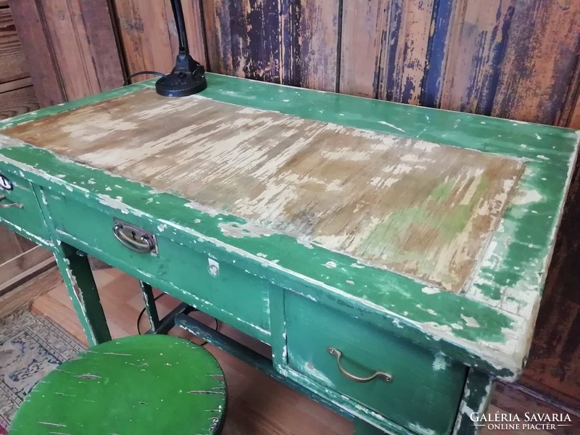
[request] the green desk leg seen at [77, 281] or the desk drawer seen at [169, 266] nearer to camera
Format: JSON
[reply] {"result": "desk drawer"}
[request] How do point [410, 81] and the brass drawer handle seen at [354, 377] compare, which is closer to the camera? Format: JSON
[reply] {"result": "brass drawer handle seen at [354, 377]"}
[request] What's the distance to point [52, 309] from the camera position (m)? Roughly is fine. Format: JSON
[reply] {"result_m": 2.1}
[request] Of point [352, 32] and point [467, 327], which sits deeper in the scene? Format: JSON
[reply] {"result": "point [352, 32]"}
